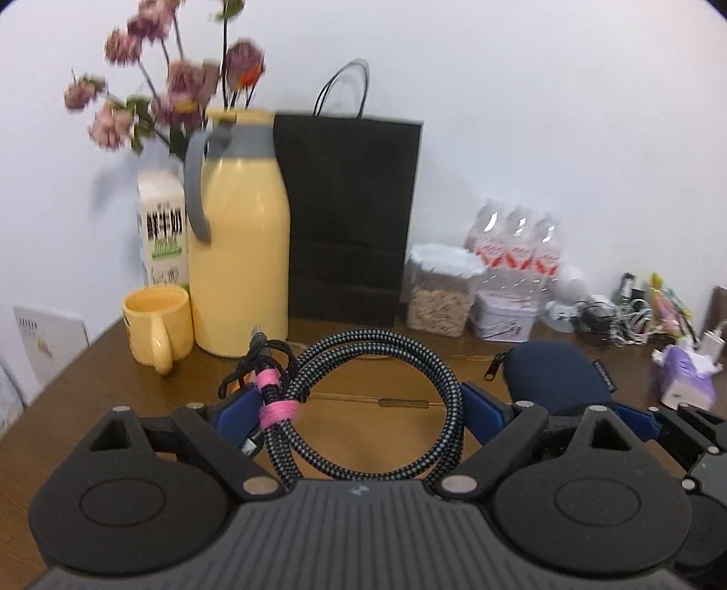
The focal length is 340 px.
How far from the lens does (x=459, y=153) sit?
1.793 ft

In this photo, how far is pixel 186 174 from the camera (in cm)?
29.2

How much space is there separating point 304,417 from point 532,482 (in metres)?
0.309

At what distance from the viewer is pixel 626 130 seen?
49.0 centimetres

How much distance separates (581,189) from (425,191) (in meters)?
0.334

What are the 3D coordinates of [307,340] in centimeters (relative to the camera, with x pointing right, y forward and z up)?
(-7.9, 49.0, -5.4)

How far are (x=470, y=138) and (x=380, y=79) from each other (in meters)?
0.190

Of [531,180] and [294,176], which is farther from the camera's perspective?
[531,180]

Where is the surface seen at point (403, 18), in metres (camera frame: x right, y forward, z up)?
(0.074, 0.440, 0.507)

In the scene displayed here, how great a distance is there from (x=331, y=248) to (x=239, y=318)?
0.181m

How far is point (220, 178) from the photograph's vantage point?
1.121 ft

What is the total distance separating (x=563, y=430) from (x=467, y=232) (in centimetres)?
56.8

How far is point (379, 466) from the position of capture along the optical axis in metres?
0.290

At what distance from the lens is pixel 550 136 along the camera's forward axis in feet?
1.701

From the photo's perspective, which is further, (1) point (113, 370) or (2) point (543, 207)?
(2) point (543, 207)

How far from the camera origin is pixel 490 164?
552 millimetres

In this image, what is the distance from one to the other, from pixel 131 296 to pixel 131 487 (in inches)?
16.56

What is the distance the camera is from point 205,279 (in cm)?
37.9

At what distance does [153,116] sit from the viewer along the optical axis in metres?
0.402

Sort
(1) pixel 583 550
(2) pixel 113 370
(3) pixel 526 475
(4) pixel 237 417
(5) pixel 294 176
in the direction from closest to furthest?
(1) pixel 583 550
(3) pixel 526 475
(4) pixel 237 417
(2) pixel 113 370
(5) pixel 294 176

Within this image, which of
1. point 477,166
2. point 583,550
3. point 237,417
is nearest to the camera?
point 583,550

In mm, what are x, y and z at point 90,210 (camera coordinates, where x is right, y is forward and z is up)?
(-633, 581, 218)

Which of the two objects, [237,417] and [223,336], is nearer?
[237,417]
